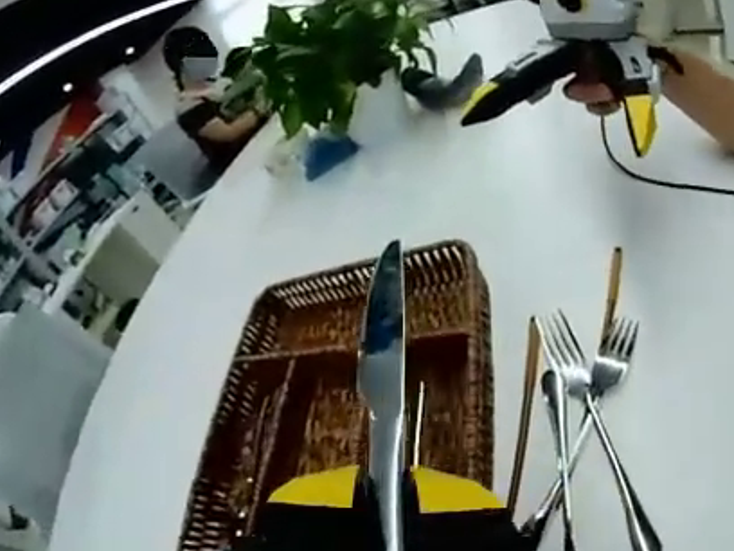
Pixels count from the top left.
Based on this photo, what's the distance between the leafy plant at [331, 53] and the wicker tray at [223, 447]? (Unit: inches) -> 21.8
Which one is closer to the lens, the leafy plant at [331, 53] or the wicker tray at [223, 447], in this image? -> wicker tray
Where along the depth axis is pixel [587, 134], counting from the camera? (Unit: inches) -> 16.7
The steel knife at [382, 330] — depth? (Unit: inches) -> 5.7
Tell me the distance from the viewpoint to pixel [628, 443]. (Unit: inches) -> 7.5
Estimate how far from the lens pixel [137, 186] is. (Unit: inches) -> 126.4
What distance separates pixel [628, 211] from the camera? (Unit: inches) -> 12.3
